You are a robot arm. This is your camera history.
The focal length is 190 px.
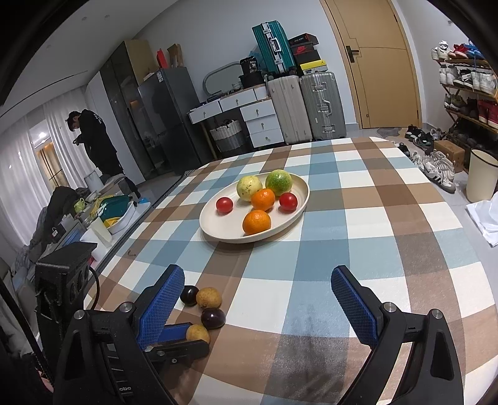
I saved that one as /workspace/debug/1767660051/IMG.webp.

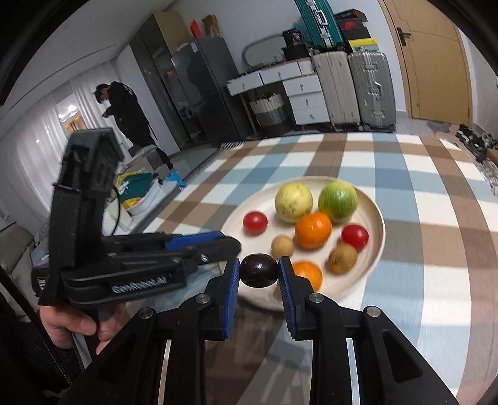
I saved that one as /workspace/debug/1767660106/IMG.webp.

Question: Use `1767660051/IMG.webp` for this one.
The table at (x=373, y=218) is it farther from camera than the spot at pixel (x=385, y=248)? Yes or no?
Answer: Yes

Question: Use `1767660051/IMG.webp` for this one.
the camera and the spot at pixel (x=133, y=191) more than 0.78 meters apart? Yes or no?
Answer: Yes

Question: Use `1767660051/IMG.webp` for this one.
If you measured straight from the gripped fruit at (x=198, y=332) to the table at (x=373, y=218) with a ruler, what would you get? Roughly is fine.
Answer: From the gripped fruit at (x=198, y=332) to the table at (x=373, y=218) it is 0.3 meters.

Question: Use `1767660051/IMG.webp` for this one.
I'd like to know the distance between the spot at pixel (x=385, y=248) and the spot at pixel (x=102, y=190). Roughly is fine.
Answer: Measured point to point, the spot at pixel (x=385, y=248) and the spot at pixel (x=102, y=190) are 1.7 meters apart.

